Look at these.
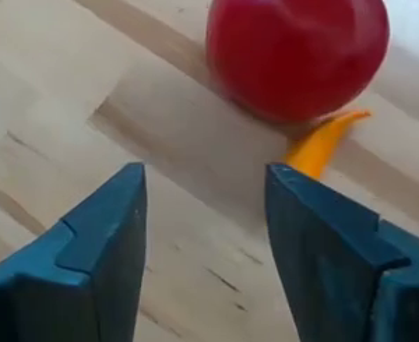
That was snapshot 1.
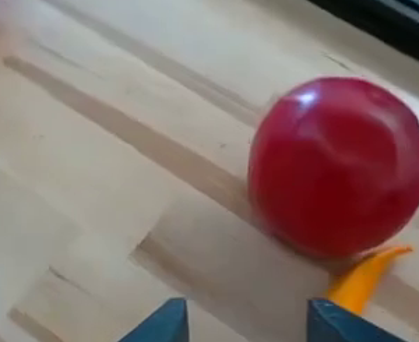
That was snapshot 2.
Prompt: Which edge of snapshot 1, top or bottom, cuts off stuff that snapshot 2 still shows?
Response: top

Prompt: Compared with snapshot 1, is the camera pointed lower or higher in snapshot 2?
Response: higher

